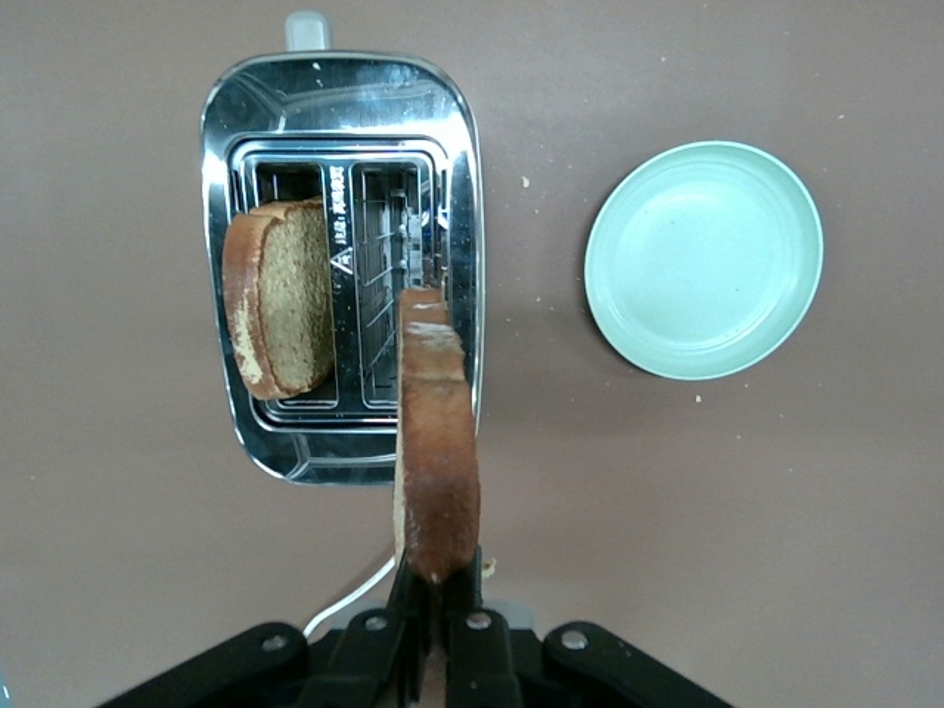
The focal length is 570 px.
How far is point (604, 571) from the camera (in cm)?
58.2
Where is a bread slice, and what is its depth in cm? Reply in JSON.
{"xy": [276, 276], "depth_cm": 29.1}
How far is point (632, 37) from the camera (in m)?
0.448
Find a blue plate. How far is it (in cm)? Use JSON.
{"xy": [702, 269], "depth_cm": 49.2}
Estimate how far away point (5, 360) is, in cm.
51.7
